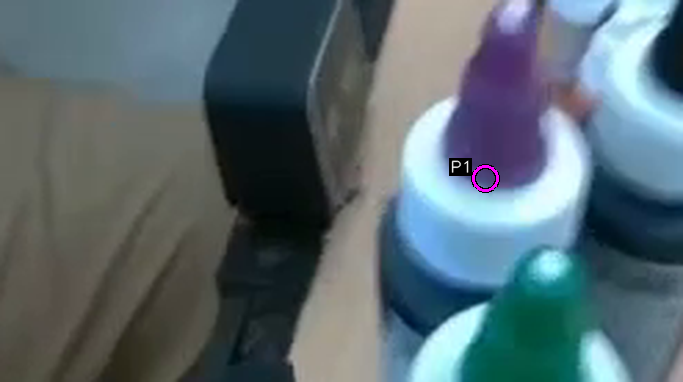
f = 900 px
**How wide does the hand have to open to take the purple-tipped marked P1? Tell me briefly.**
1.1 cm, roughly.

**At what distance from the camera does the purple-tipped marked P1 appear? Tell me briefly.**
Roughly 12.2 cm from the viewpoint.

